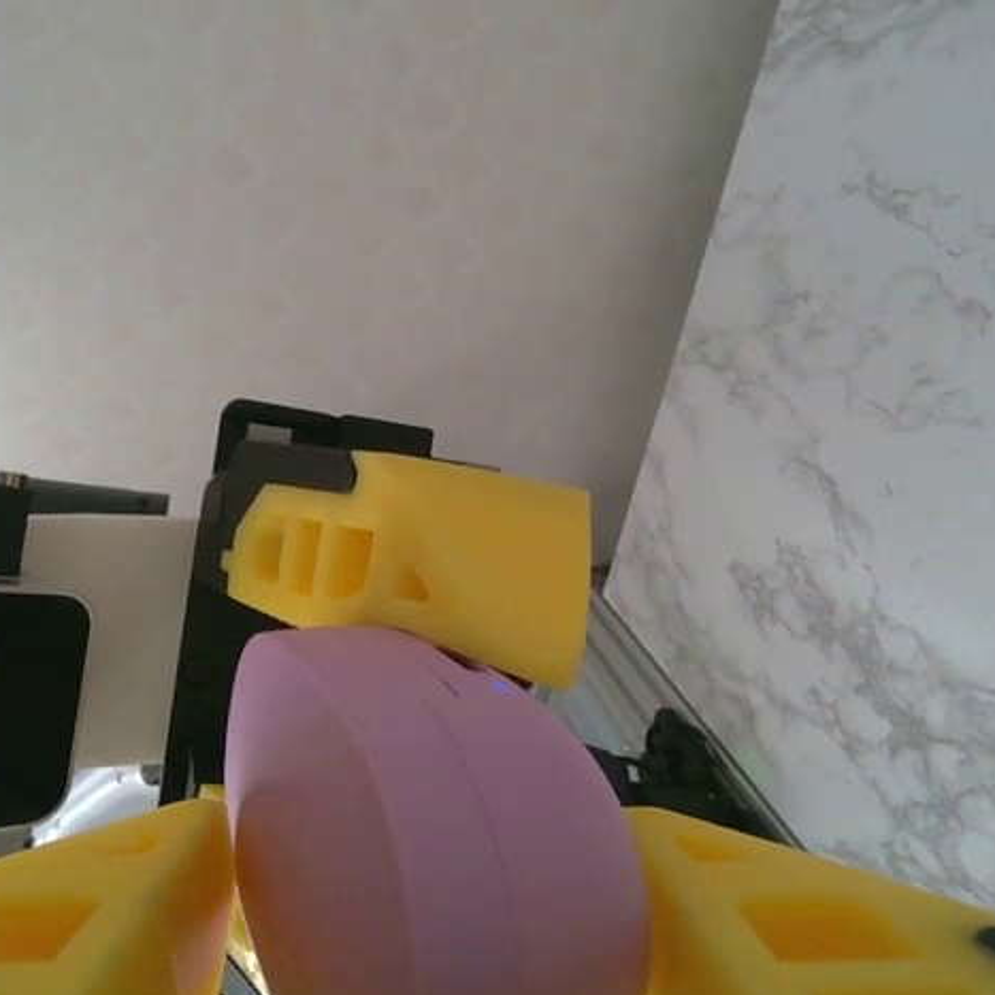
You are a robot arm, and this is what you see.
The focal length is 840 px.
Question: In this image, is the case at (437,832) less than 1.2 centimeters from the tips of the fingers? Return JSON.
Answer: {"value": false}

